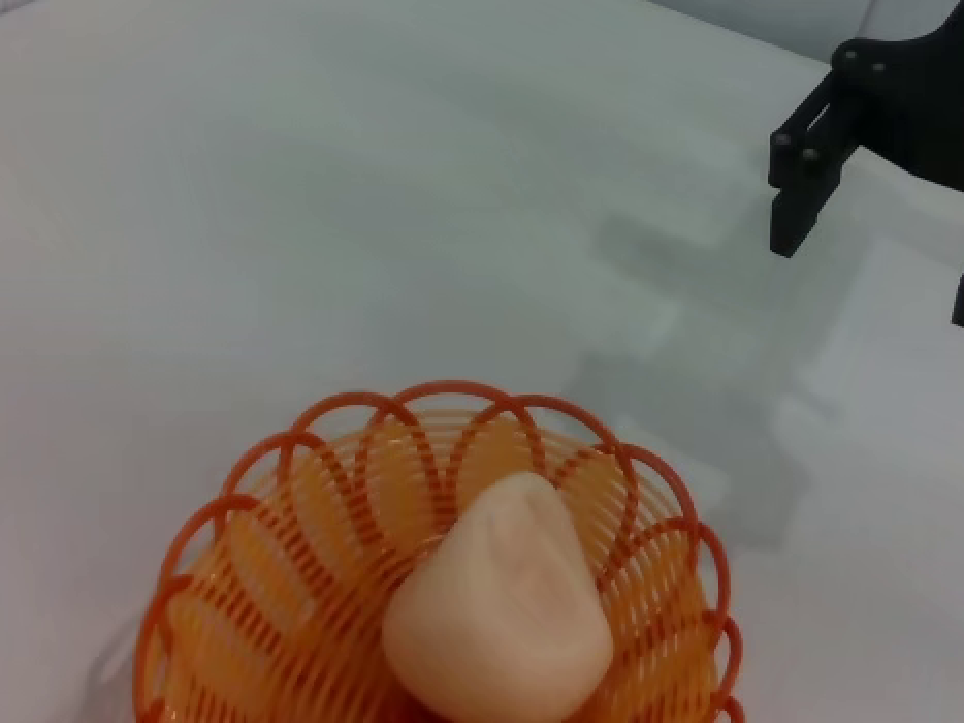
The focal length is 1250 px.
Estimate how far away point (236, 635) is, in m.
0.296
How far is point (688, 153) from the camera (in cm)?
68.3
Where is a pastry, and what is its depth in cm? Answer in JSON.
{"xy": [496, 610], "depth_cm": 28.4}
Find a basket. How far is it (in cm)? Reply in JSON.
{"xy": [250, 560], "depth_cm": 30.6}
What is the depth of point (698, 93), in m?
0.766
